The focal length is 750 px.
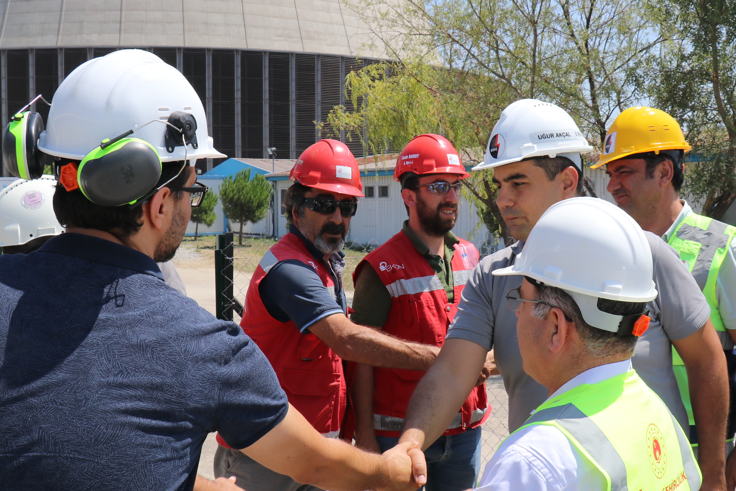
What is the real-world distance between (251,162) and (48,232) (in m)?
45.3

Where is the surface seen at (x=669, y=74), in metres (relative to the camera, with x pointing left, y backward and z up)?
(-4.64, -11.33, 2.62)

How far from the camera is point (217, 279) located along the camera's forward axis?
5747 mm

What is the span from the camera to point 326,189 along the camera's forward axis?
358 centimetres

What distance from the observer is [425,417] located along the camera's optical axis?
2734 millimetres

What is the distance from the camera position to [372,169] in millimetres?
24950

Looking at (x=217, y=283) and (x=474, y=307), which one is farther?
(x=217, y=283)

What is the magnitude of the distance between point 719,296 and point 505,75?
9644 millimetres

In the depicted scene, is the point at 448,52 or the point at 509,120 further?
the point at 448,52

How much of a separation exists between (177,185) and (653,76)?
11.1 metres

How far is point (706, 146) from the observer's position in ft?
37.6

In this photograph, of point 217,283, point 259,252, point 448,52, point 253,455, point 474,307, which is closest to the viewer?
point 253,455

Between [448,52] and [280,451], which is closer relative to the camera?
[280,451]

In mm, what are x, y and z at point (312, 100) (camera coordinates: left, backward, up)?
(3569, -50323, 9499)

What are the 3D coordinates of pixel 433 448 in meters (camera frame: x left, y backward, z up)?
(-0.32, -3.58, -0.97)

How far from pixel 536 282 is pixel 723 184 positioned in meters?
10.7

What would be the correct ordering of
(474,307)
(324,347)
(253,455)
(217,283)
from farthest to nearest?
(217,283), (324,347), (474,307), (253,455)

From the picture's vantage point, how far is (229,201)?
37.2 metres

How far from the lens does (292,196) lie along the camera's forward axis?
11.9 feet

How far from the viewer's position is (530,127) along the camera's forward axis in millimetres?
2943

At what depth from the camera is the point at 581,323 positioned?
176 centimetres

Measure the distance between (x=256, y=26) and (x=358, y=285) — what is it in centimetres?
4755

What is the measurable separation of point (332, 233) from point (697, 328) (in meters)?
1.73
